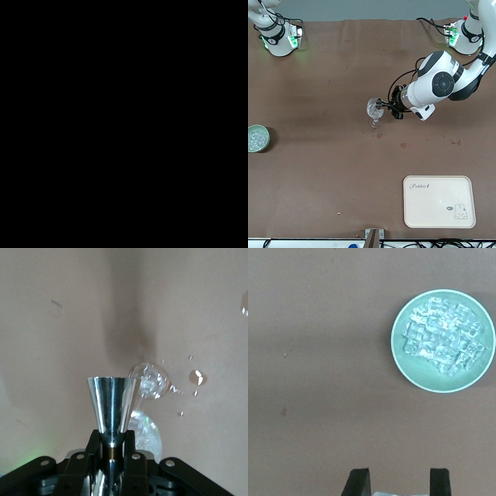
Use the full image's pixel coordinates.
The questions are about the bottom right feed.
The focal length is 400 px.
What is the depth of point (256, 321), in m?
0.570
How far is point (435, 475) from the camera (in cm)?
15.2
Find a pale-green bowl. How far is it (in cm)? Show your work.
Location: (403, 360)
Opposite edges: (443, 289), (443, 392)
Size in pixels = 392 − 289 = 103 px
True size ≈ 13.6 cm
Distance from the camera = focal length × true size / size in pixels = 400 × 13.6 / 103 = 52.8 cm
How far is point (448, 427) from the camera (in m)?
0.584
